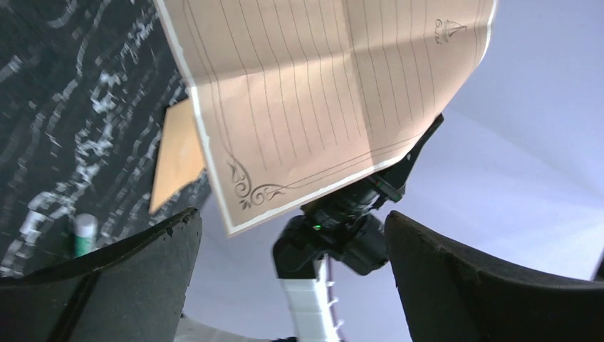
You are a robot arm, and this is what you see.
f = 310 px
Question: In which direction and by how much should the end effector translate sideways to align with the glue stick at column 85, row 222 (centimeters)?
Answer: left by 24.7

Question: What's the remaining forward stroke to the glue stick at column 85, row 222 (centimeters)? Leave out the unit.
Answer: 10.3

